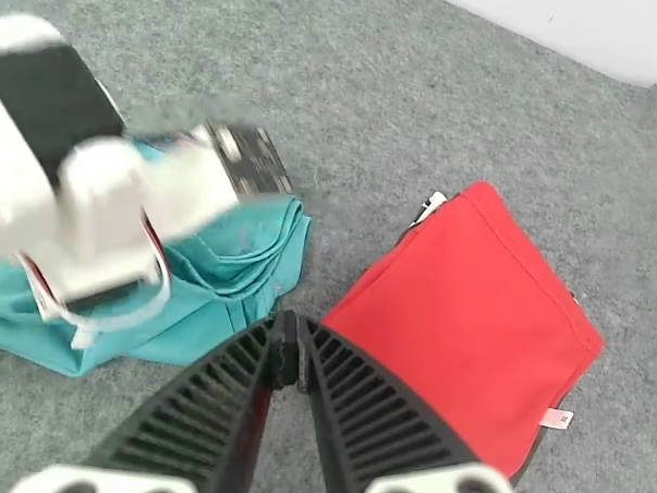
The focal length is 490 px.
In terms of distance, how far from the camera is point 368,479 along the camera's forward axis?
0.080 metres

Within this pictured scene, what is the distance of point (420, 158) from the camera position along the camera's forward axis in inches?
16.79

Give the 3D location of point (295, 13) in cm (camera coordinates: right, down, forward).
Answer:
(-2.9, -20.3, 43.0)

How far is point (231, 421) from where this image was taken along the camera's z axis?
9.4cm

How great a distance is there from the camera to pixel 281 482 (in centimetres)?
30.3

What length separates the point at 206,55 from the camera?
38.4 centimetres

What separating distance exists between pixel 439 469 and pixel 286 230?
25.1 cm

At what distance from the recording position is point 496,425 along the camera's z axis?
0.982 feet

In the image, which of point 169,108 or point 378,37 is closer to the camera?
point 169,108

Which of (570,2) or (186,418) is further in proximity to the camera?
(570,2)

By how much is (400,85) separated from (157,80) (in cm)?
21.0

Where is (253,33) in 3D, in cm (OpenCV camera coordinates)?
(-6.2, -17.6, 40.7)

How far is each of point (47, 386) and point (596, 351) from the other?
350mm

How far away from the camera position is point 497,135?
0.470m

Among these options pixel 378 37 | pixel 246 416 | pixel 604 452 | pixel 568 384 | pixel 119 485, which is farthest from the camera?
pixel 378 37

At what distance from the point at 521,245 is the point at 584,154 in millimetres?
224

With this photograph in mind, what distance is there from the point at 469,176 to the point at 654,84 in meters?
0.316

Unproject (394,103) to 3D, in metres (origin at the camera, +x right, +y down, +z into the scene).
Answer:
(0.059, -0.128, 0.438)

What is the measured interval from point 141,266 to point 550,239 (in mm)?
378

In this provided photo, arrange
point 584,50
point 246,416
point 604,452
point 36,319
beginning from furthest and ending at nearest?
point 584,50 > point 604,452 > point 36,319 > point 246,416

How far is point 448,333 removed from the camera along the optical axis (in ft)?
1.033

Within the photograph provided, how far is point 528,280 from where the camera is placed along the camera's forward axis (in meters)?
0.339

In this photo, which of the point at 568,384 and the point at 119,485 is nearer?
the point at 119,485
